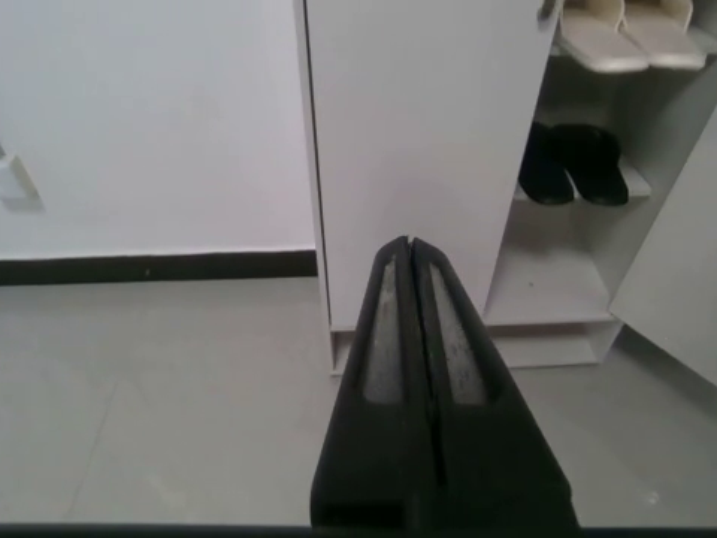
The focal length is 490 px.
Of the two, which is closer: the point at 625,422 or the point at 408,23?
the point at 408,23

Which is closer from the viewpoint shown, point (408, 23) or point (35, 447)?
point (408, 23)

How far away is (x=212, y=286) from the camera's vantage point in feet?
3.625

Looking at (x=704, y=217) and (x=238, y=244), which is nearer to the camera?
(x=704, y=217)

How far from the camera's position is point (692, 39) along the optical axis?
60.7 cm

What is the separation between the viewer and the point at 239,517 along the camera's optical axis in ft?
2.451

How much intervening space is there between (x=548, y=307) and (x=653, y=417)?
0.942ft

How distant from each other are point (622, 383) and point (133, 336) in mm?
979

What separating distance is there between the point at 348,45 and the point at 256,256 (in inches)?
25.10

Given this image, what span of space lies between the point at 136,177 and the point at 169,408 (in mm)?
440

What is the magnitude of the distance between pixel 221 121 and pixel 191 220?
0.776 ft

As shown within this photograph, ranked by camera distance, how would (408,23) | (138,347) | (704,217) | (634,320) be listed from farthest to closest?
(138,347) → (634,320) → (704,217) → (408,23)

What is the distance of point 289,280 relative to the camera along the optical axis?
111.4cm

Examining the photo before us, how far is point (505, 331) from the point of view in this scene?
0.976m

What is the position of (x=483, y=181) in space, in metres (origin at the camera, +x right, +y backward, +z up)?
(0.161, -0.631, 0.113)

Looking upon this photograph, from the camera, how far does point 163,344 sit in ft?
3.280

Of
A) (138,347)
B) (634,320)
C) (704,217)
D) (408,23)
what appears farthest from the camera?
(138,347)

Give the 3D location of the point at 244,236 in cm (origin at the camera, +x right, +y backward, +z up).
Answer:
(-24.2, -104.6, 6.8)

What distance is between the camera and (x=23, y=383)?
94.6 centimetres

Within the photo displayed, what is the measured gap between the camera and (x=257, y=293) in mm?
1087

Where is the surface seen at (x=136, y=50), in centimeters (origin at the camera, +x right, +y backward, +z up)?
(-35.4, -79.1, 34.9)

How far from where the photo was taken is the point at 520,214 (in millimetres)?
1042

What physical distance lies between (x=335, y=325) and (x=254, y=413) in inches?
9.65
